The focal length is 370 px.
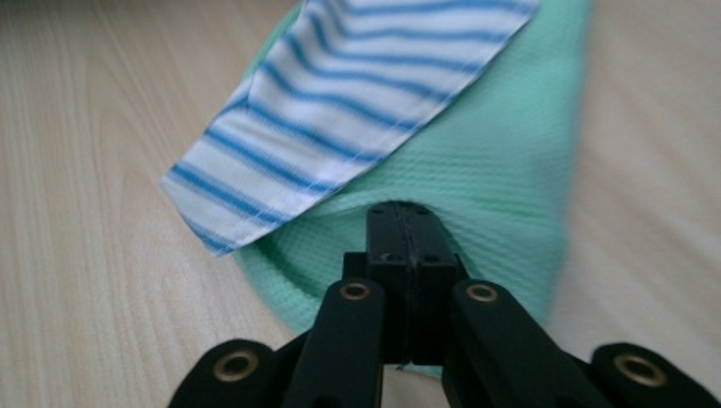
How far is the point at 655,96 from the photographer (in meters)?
0.141

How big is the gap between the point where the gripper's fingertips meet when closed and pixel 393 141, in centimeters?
2.9

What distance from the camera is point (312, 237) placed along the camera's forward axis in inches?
4.08

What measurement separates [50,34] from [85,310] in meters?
0.171

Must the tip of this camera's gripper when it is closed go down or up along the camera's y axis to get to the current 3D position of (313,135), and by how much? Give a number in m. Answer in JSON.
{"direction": "up", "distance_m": 0.030}

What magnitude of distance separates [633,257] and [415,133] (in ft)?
0.264

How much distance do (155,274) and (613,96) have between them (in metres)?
0.187

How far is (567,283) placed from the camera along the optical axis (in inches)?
4.47

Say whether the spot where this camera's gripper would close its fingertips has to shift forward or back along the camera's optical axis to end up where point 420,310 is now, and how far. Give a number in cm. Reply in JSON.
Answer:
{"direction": "back", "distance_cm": 3.9}

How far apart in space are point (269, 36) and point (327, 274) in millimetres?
133

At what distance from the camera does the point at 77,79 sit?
0.188 metres

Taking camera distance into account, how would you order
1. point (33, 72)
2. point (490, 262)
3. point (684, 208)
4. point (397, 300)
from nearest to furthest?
point (397, 300)
point (490, 262)
point (684, 208)
point (33, 72)

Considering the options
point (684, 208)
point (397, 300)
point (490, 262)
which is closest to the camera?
point (397, 300)

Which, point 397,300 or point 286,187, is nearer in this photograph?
point 397,300

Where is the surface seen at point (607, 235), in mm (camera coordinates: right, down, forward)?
(82, 11, 121)

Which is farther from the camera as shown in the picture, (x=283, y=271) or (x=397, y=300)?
(x=283, y=271)

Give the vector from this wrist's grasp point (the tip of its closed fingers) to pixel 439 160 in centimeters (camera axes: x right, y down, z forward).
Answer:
(1.6, -2.0, 0.3)

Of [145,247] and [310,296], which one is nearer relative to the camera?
[310,296]

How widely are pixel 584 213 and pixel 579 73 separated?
0.192ft

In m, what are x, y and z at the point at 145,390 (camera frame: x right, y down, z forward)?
(-0.069, 0.060, 0.118)

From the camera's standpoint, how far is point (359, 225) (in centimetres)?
10.3

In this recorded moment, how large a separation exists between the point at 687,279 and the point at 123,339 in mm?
185

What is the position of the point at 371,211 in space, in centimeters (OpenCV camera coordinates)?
(0.3, 0.2, 9.5)

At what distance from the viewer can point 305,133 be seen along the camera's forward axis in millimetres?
132

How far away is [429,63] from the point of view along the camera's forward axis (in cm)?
13.9

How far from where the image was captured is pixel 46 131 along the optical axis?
0.175 metres

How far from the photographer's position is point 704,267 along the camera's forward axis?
0.114 meters
